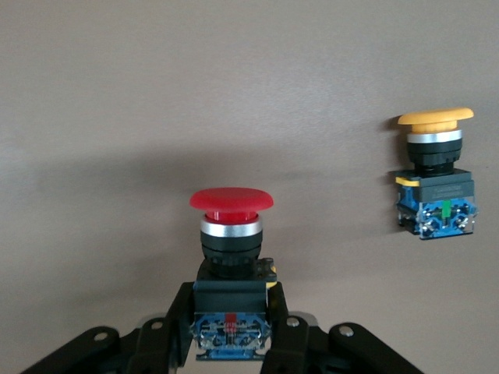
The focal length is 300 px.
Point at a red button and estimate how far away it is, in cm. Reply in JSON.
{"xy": [229, 206], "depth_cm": 13.1}
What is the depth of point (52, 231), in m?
0.206
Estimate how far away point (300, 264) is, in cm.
21.3
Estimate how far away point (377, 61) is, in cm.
19.2
